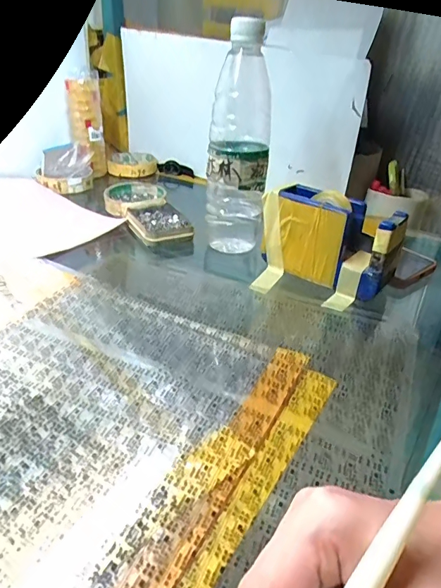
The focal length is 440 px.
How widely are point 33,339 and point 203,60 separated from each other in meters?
0.475

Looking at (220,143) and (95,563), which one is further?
(220,143)

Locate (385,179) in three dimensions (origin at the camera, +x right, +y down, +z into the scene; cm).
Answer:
(23.5, -16.3, 62.3)

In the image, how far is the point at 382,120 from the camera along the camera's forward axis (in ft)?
2.503

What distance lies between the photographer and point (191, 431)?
26.7cm

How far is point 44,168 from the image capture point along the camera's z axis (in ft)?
2.174

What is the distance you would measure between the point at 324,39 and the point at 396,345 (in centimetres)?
49.1

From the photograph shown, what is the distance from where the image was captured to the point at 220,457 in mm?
253

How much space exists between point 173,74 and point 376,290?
1.593 ft

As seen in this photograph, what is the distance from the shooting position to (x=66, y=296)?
15.43 inches

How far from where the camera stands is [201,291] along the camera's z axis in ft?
1.836

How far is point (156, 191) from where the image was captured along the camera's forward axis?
0.637 metres

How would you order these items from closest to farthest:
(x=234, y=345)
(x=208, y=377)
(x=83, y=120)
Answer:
1. (x=208, y=377)
2. (x=234, y=345)
3. (x=83, y=120)

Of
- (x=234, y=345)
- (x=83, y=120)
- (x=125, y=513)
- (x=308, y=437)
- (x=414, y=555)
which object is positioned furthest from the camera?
(x=83, y=120)

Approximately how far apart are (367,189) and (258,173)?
25.3 cm

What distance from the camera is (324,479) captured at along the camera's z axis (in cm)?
25.1

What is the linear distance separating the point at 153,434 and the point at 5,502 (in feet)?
0.270

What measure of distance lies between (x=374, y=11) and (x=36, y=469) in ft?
2.106

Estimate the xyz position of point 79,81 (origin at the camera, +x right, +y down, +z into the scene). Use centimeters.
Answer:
(-21.4, -32.2, 66.4)

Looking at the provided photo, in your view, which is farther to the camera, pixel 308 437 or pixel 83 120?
pixel 83 120

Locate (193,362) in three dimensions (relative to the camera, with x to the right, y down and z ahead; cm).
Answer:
(-2.0, 5.0, 32.2)

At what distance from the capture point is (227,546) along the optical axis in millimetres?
213

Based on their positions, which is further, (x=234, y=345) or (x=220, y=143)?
(x=220, y=143)
